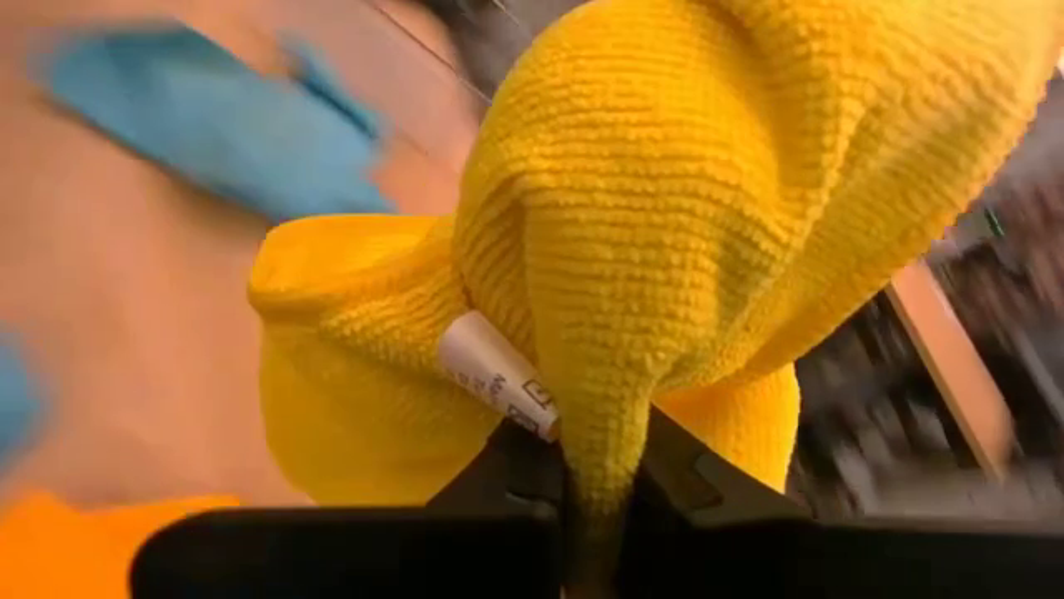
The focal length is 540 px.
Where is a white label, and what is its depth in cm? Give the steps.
Pixel: (491, 375)
Endpoints: (448, 328), (552, 432)
Span in the image = sqrt((552 - 448)**2 + (432 - 328)**2) = 147 px
Real span ~ 2.3 cm
Depth = focal length * real span / span in the image = 540 * 2.3 / 147 = 8.4 cm
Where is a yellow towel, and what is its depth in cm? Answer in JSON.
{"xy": [602, 436], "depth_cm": 7.4}
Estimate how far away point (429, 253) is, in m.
0.092
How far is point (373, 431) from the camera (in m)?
0.108
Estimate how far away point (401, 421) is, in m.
0.103
